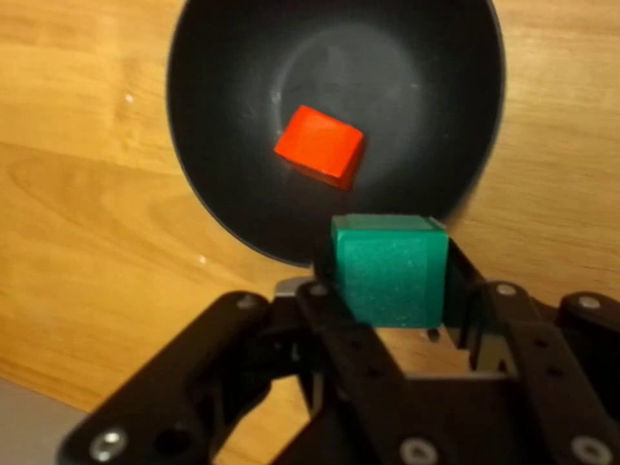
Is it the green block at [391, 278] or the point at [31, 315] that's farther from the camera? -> The point at [31, 315].
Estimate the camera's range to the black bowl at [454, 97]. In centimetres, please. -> Approximately 26.3 cm.
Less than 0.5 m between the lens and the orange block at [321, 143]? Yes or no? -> Yes.
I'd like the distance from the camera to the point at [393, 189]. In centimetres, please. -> Approximately 28.7 cm.
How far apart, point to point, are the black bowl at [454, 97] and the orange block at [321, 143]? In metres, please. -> Approximately 0.077 m.
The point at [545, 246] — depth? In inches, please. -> Approximately 10.6 in.
